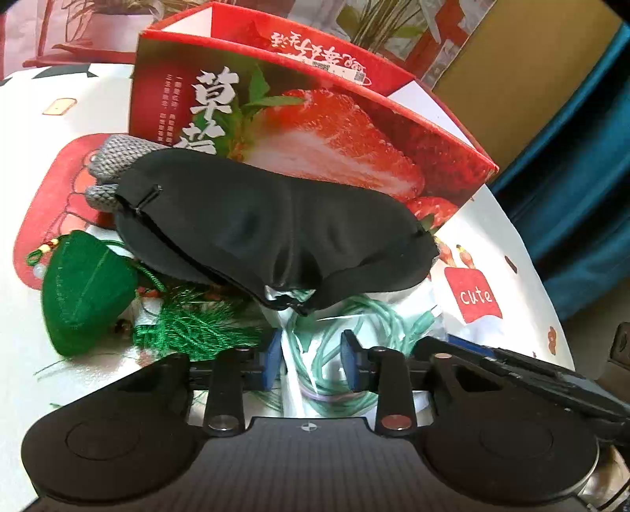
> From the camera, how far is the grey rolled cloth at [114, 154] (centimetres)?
~15.4 centimetres
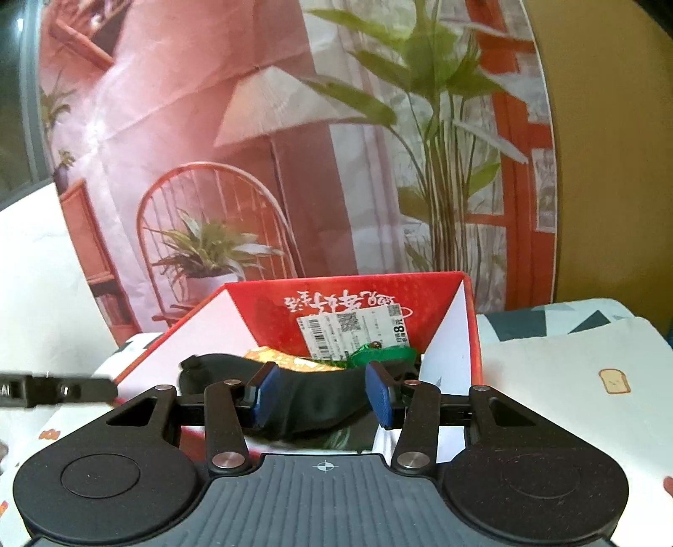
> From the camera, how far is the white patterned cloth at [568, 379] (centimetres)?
~27.5 centimetres
